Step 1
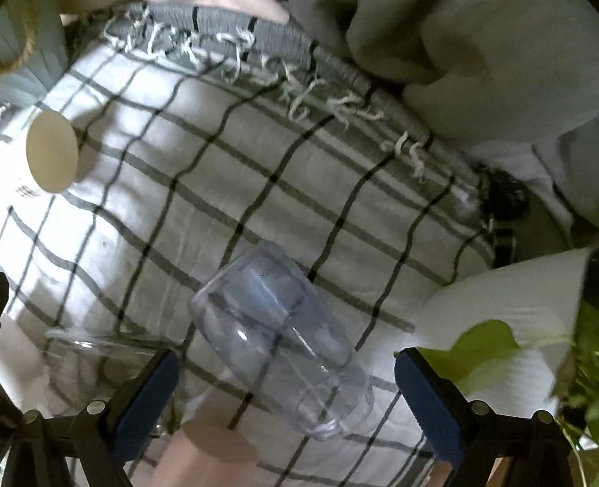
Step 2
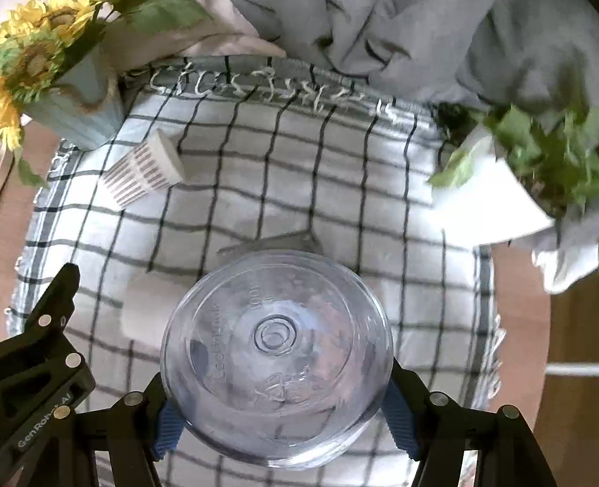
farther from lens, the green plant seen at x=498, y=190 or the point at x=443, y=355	The point at x=443, y=355
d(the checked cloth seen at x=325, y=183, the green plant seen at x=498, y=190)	8 inches
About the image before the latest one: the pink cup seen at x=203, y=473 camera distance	4 inches
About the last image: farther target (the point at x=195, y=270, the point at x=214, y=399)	The point at x=195, y=270
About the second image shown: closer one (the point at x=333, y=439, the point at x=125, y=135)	The point at x=333, y=439
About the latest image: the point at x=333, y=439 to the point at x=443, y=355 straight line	11 inches
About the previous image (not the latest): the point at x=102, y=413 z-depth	2 inches
